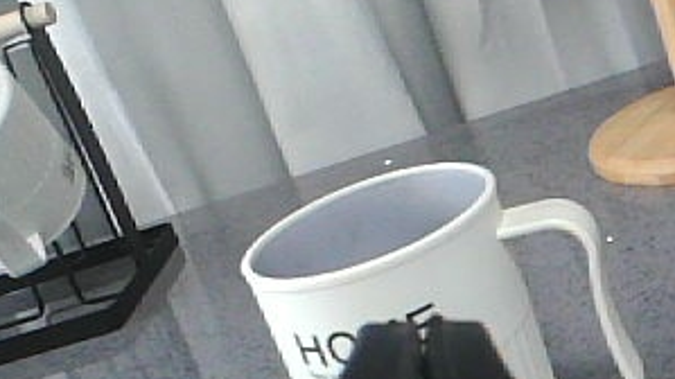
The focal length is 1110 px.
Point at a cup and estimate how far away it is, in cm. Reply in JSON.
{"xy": [427, 262], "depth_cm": 30.8}
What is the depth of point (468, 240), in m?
0.315
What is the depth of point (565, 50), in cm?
77.0
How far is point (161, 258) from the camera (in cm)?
69.5
